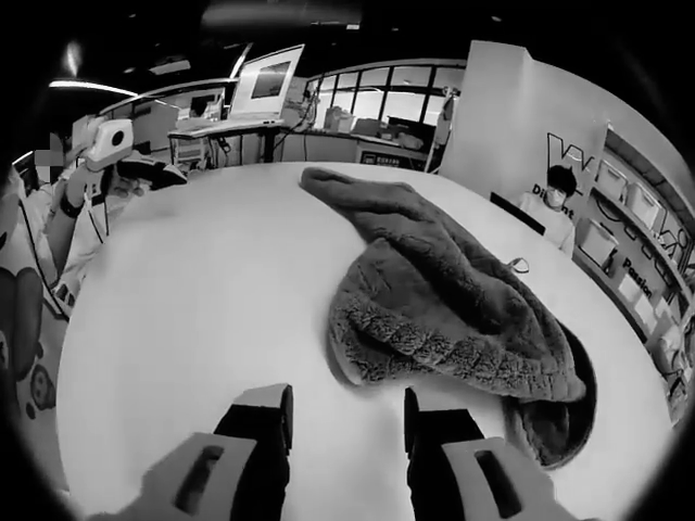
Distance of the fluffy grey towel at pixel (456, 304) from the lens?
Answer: Approx. 7.2 in
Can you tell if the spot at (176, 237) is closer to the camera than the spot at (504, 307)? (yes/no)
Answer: No
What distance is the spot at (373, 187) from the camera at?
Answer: Approx. 16.9 in
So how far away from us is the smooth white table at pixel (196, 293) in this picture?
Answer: Approx. 7.0 in
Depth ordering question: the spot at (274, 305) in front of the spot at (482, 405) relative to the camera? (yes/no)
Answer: No
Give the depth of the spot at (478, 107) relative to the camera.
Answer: Approx. 65.5 in
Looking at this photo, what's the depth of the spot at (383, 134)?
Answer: Approx. 95.8 in
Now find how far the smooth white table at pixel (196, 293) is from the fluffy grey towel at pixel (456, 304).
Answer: Approx. 9.3 in
